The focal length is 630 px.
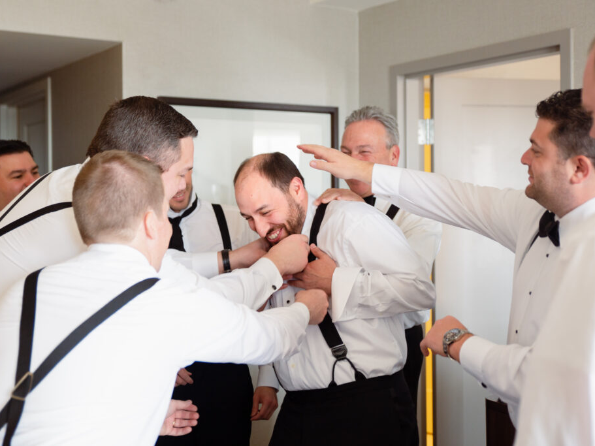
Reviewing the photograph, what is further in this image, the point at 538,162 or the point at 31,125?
the point at 31,125

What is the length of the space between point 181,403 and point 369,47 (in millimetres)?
2878

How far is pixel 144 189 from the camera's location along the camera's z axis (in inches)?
55.5

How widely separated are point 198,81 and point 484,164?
180 cm

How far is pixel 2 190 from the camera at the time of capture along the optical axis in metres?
3.33

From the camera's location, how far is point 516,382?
1.44 metres

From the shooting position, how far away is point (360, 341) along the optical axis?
202 centimetres

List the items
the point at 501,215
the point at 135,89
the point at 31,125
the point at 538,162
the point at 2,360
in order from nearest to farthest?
the point at 2,360 < the point at 538,162 < the point at 501,215 < the point at 135,89 < the point at 31,125

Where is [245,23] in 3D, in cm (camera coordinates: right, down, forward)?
(-31, -118, 373)

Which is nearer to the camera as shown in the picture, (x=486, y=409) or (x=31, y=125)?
(x=486, y=409)

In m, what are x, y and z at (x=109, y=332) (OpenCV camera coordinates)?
(-0.38, 0.22, 1.27)

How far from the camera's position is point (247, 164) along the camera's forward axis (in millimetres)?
2161

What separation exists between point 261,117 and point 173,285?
256 centimetres

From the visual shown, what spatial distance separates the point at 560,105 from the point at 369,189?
1.32 m

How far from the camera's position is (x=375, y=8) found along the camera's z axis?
3.93 meters

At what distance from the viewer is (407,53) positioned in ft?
12.2

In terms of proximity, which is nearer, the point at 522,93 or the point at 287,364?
the point at 287,364

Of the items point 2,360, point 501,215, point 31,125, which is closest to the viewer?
point 2,360

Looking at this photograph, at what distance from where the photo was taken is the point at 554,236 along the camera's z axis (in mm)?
1641

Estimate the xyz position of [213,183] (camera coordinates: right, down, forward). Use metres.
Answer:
(-0.50, -0.23, 3.72)

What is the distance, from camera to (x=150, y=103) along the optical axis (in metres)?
1.88

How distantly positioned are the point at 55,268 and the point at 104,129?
0.64 m

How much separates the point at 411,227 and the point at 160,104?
134 cm
